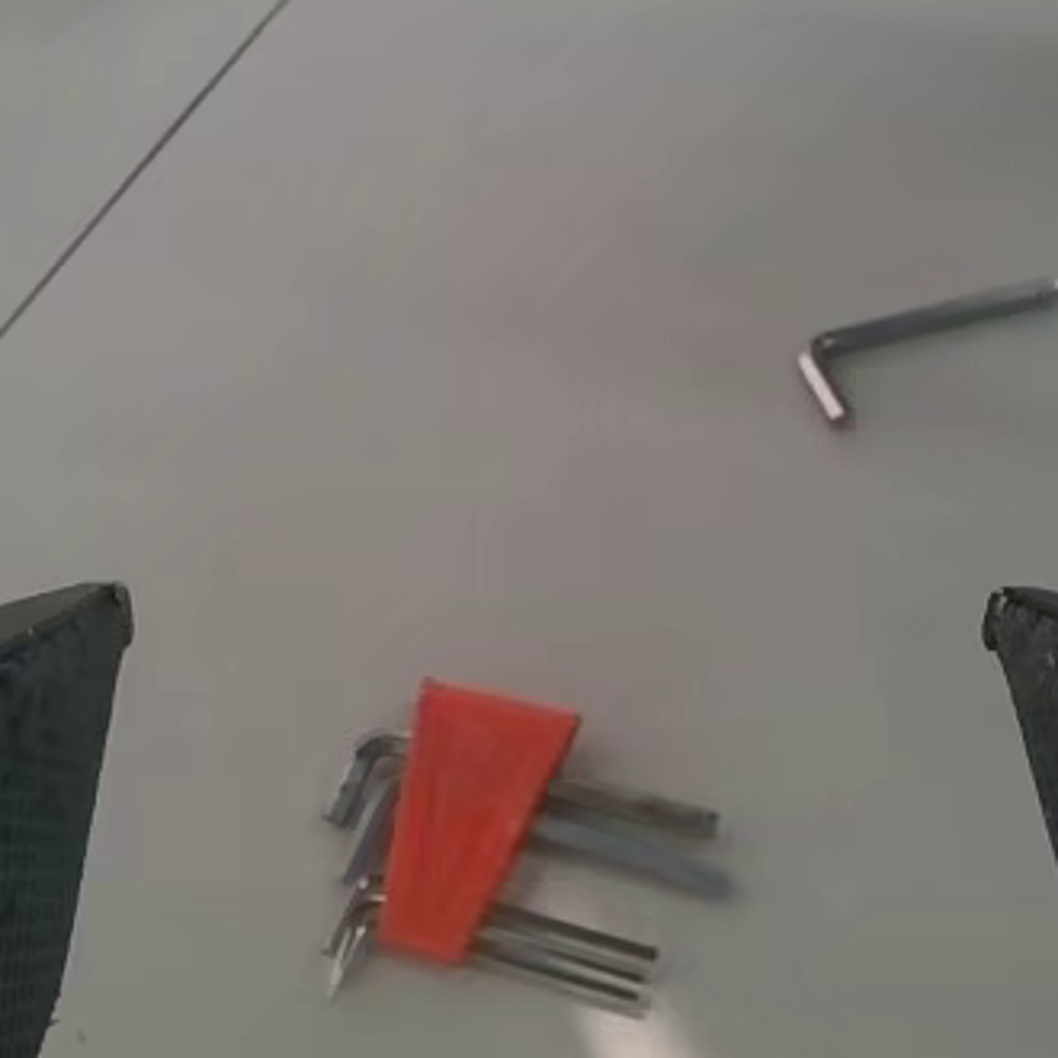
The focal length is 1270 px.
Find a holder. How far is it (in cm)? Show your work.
Location: (482, 825)
Opposite edges: (442, 963), (501, 697)
Size in the image = sqrt((501 - 442)^2 + (963 - 697)^2) = 272 px
Actual size: about 4.8 cm
Depth = focal length * actual size / size in the image = 1270 * 4.8 / 272 = 22.4 cm
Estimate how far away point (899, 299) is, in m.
0.297
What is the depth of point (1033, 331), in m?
0.286
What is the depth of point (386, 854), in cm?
21.7
